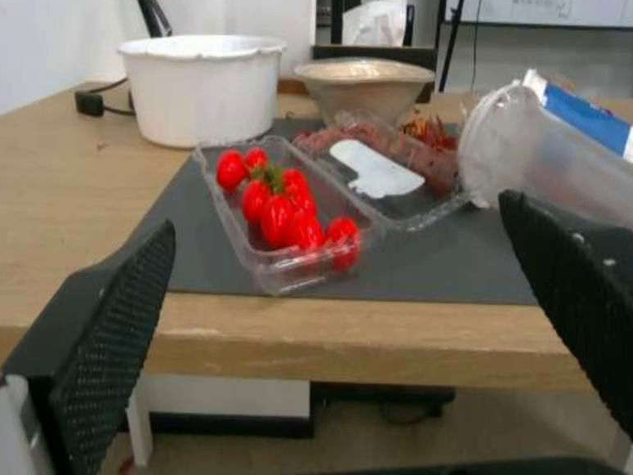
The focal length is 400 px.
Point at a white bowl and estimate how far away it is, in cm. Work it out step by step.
Position in the image: (204, 89)
Edge pixels: (131, 91), (276, 91)
Size in the image = 276 - 131 = 145 px
Real size ≈ 17.7 cm
Depth = focal length · real size / size in the image = 400 · 17.7 / 145 = 48.8 cm
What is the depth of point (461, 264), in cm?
28.3
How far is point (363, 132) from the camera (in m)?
0.437
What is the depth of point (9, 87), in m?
0.838
